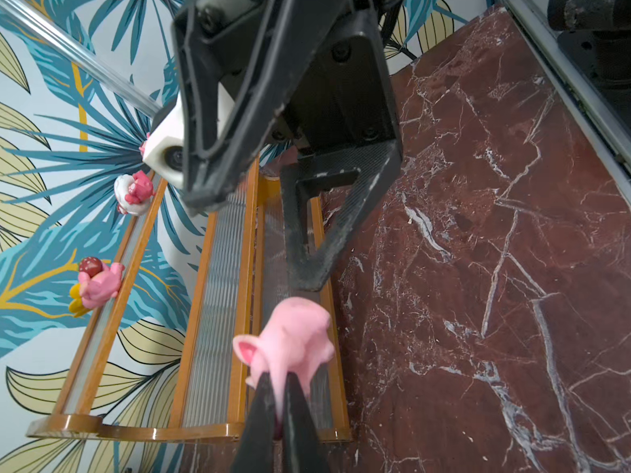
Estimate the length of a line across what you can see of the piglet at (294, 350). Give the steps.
Real size ≈ 3.6 cm
Edge pixels: (250, 385), (330, 323)
Size in pixels = √((330 - 250)² + (385 - 323)²) = 101 px
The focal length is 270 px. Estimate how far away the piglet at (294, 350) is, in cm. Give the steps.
Distance from the camera = focal length × real size / size in pixels = 270 × 3.6 / 101 = 9.6 cm
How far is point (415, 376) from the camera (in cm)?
32.4
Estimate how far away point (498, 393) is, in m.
0.267
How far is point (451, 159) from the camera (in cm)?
40.9
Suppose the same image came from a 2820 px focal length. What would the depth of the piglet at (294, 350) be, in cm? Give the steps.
Distance from the camera = focal length × real size / size in pixels = 2820 × 3.6 / 101 = 100.5 cm
